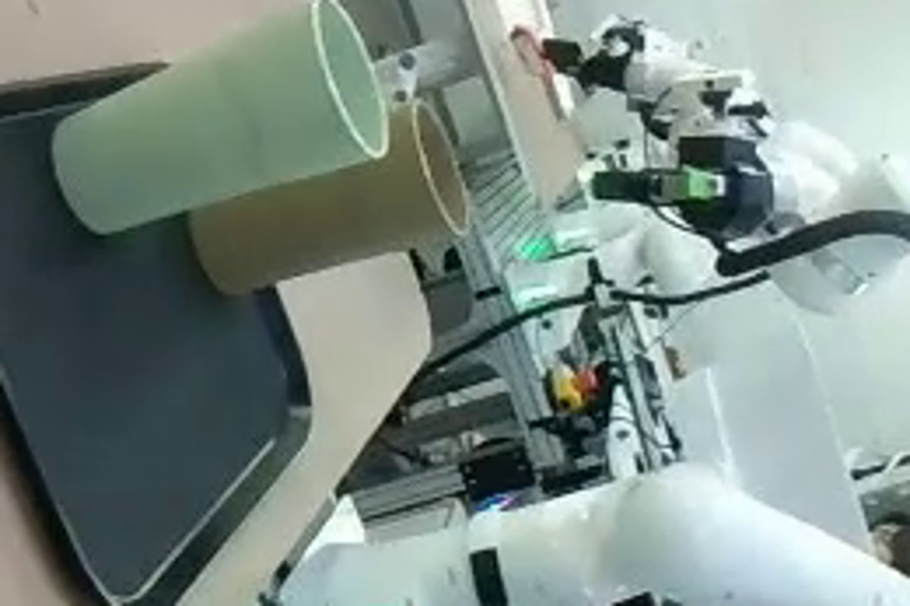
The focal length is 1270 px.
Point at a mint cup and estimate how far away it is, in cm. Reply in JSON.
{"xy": [271, 106], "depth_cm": 58.2}
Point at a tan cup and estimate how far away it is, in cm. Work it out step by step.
Location: (379, 208)
Endpoints: (195, 234), (452, 165)
Size in the image = √((452 - 195)² + (234 - 165)²) = 266 px
Real size ≈ 16.5 cm
Distance = focal length · real size / size in the image = 1270 · 16.5 / 266 = 78.8 cm
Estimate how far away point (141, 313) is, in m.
0.678
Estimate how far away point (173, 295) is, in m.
0.719
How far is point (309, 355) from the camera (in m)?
0.910
